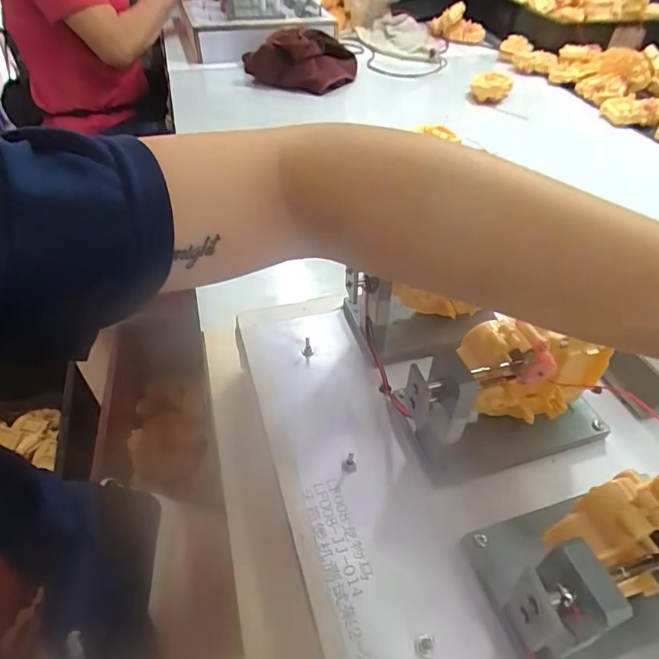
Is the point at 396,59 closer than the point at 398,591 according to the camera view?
No

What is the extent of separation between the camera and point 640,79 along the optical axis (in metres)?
0.90

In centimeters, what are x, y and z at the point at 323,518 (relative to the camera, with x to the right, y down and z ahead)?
(-0.3, 10.4, 25.3)

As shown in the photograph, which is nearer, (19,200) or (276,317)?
(19,200)

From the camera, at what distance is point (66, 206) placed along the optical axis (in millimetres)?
183

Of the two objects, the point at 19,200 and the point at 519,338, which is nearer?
the point at 19,200

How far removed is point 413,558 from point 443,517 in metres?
0.03

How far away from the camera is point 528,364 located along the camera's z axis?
237mm

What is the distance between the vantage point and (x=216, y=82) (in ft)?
3.33

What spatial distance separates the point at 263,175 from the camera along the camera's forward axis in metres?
0.24

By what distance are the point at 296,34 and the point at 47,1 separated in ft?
1.54

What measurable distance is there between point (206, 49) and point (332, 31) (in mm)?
269

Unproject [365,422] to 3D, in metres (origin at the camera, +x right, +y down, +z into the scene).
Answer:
(0.024, 0.060, 0.299)

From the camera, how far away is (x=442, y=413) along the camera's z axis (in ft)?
0.79

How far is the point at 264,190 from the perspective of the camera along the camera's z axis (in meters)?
0.25

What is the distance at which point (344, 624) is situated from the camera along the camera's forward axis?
0.22 meters

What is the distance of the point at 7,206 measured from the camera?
0.18 metres

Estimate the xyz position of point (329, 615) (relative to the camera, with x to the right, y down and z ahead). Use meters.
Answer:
(0.000, 0.137, 0.218)

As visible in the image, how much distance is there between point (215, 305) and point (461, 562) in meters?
0.31

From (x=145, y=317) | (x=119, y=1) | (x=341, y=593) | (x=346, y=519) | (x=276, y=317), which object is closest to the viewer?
(x=341, y=593)

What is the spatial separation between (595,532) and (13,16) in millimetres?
1352

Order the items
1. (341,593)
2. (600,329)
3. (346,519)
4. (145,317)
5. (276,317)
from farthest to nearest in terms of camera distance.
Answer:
1. (145,317)
2. (276,317)
3. (346,519)
4. (341,593)
5. (600,329)

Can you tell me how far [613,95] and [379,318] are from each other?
857 mm
